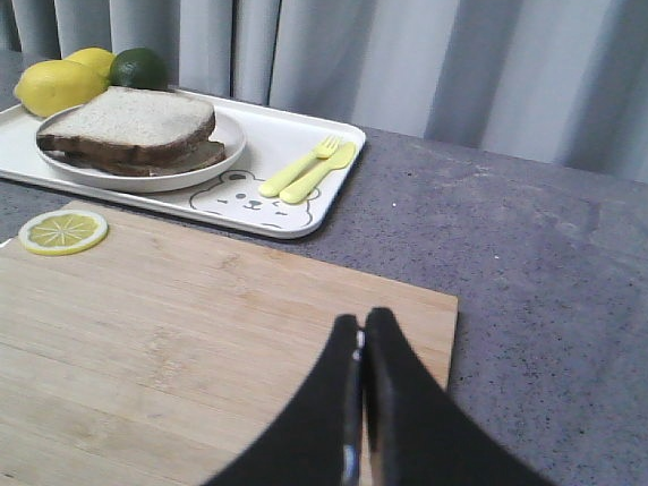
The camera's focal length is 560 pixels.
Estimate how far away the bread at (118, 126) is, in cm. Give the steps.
Actual size ≈ 14.9 cm
Endpoints: (55, 120), (208, 136)
Size in the image = √((208 - 55)² + (136 - 120)²) = 154 px
Distance = focal length · actual size / size in the image = 560 · 14.9 / 154 = 54.2 cm
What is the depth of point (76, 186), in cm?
50.0
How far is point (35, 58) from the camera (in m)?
0.809
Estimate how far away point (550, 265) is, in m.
0.506
